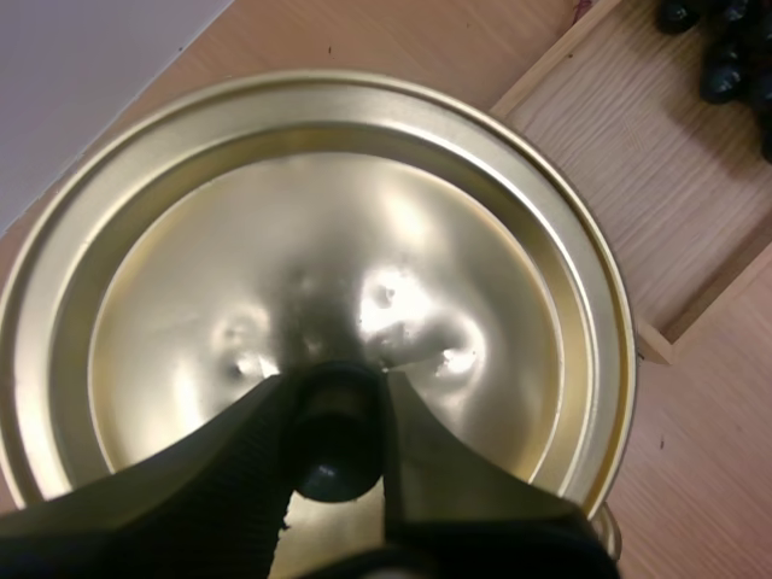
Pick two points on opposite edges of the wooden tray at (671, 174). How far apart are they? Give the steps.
Physical size ≈ 16.2 cm
Edges: (570, 30), (735, 295)
Size in pixels = √((735 − 570)² + (295 − 30)²) = 312 px
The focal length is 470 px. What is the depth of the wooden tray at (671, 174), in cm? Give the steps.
Distance = focal length × physical size / size in pixels = 470 × 16.2 / 312 = 24.4 cm
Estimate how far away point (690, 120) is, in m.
0.258
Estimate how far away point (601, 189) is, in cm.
25.6
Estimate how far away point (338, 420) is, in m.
0.116
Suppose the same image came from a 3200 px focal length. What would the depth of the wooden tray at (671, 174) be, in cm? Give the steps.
Distance = focal length × physical size / size in pixels = 3200 × 16.2 / 312 = 166.2 cm
